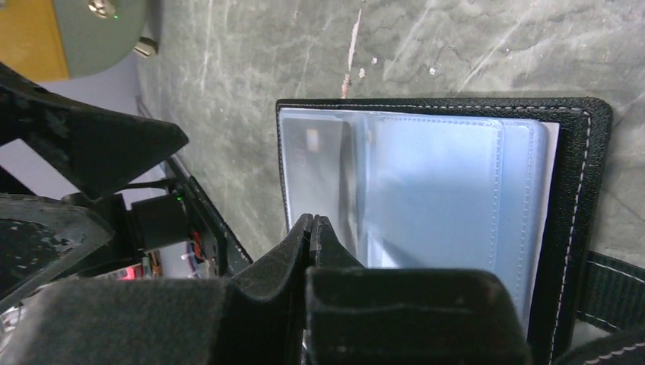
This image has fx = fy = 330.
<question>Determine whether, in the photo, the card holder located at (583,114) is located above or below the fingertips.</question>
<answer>above</answer>
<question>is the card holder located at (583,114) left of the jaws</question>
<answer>no</answer>
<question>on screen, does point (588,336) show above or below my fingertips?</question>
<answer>below</answer>
